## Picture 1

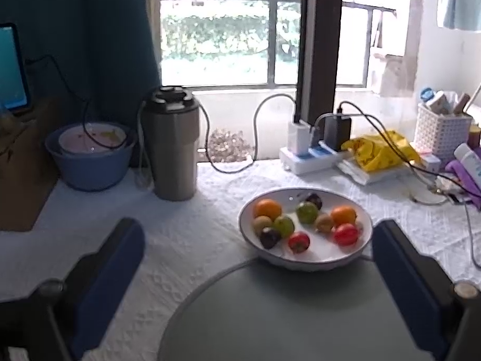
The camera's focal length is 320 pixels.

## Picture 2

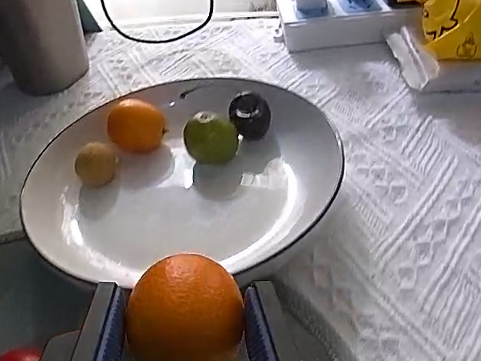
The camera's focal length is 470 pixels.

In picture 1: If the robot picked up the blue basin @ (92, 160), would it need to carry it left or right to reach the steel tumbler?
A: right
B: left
A
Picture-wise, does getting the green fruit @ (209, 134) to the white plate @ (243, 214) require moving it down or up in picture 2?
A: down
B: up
A
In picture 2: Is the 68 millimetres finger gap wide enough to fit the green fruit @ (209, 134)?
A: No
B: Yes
B
